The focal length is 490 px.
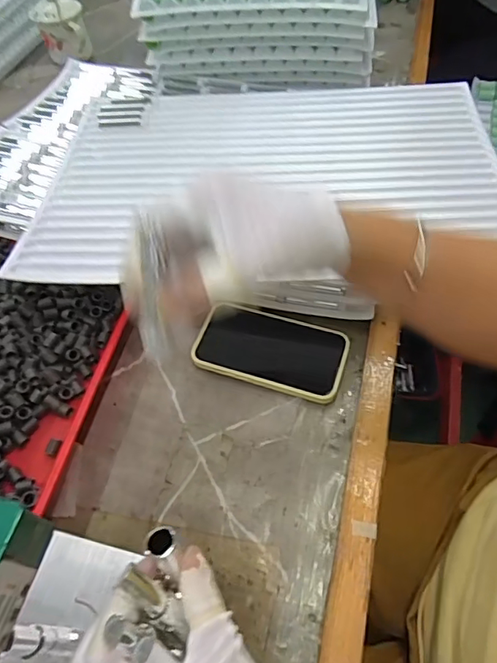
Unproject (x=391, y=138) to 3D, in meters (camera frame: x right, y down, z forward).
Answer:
(0.171, -0.230, 0.543)

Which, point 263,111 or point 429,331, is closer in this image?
point 429,331

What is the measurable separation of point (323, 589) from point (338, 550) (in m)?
0.03

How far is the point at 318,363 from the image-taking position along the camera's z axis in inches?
22.70

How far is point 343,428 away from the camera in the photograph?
456mm

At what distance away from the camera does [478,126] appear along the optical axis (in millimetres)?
539

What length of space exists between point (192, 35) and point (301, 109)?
0.605ft

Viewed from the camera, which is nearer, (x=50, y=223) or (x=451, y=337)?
(x=451, y=337)

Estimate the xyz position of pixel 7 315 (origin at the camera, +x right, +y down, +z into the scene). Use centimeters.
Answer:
(-23.8, -1.9, 50.9)

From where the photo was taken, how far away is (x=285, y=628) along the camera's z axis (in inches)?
15.41

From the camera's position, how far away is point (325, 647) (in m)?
0.37

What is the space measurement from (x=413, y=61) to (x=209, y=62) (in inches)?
14.30

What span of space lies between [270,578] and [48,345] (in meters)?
0.29

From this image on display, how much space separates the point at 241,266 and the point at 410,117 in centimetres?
44.1

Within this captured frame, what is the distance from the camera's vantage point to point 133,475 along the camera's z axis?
466mm

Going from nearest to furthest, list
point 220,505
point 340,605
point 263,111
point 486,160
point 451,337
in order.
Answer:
point 451,337 → point 340,605 → point 220,505 → point 486,160 → point 263,111

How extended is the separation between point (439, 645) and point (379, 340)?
0.24m

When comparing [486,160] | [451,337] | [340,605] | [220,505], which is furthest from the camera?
[486,160]

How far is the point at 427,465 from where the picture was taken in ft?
1.63

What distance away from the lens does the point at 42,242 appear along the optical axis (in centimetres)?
48.7

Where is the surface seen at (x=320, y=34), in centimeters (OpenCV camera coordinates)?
(9.5, -39.4, 59.2)

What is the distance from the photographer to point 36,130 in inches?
24.21
